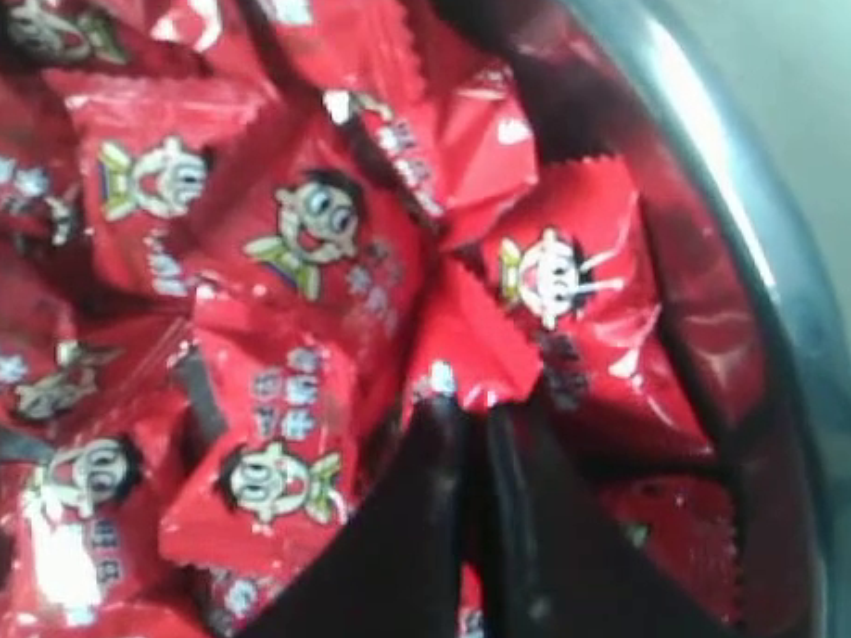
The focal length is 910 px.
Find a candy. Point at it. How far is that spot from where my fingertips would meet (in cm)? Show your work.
Where the fingertips would meet: pixel (476, 461), depth ≈ 12.0 cm
Candy: pixel (568, 267), depth ≈ 11.9 cm
Forward = object depth - fingertip depth = 11.9 - 12.0 = -0.1 cm
Right of the fingertips ≈ 1.2 cm
Down from the fingertips ≈ -2.6 cm
Total distance = √(forward² + right² + down²) = √((-0.1)² + 1.2² + (-2.6)²) = 2.9 cm
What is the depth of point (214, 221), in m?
0.118
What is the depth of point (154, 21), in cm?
10.4
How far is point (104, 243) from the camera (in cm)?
12.5
